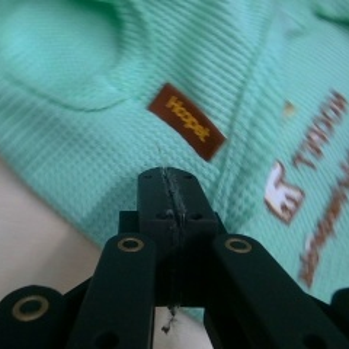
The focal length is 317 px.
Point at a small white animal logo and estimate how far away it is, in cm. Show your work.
Position in the image: (282, 191)
Edges: (268, 175), (295, 213)
Apparent span = sqrt((295 - 268)^2 + (213 - 175)^2) = 47 px
Real span: about 1.5 cm
Distance from the camera = focal length * real span / apparent span = 317 * 1.5 / 47 = 10.1 cm
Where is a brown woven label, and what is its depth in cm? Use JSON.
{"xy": [186, 121], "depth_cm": 10.8}
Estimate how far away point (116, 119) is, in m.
0.100
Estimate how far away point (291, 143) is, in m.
0.117
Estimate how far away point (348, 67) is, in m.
0.148
